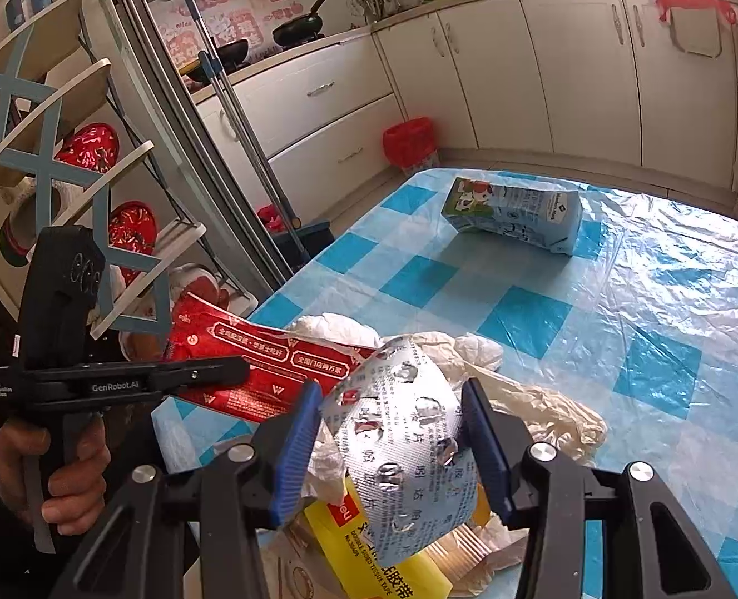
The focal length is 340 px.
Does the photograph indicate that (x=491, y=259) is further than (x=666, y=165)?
No

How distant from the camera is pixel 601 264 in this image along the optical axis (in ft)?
0.78

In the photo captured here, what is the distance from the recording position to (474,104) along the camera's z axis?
122.9 centimetres

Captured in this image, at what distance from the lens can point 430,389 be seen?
4.41 inches

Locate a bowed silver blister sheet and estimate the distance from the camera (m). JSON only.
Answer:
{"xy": [404, 443], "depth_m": 0.098}

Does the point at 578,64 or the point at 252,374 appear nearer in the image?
the point at 252,374

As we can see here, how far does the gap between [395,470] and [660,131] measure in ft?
4.20

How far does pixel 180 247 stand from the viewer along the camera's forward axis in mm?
466

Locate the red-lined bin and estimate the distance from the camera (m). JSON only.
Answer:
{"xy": [412, 145], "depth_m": 1.373}

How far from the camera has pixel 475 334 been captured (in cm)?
24.3

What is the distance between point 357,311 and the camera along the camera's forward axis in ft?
1.03

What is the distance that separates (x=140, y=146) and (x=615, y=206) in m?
0.60

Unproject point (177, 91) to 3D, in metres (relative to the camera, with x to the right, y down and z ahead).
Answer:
(-0.400, -0.423, 0.524)

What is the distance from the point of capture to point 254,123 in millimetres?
1113

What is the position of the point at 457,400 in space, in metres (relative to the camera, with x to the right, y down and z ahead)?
(0.030, 0.034, 0.110)

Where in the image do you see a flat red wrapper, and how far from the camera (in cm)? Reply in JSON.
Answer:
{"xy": [259, 371], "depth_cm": 21.2}

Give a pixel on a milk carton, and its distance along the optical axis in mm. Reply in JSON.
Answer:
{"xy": [515, 215], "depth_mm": 262}

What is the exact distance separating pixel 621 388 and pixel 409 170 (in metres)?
1.45

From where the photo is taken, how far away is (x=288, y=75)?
1.11 m

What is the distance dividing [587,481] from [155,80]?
2.689 ft

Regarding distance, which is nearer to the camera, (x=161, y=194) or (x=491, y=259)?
(x=491, y=259)
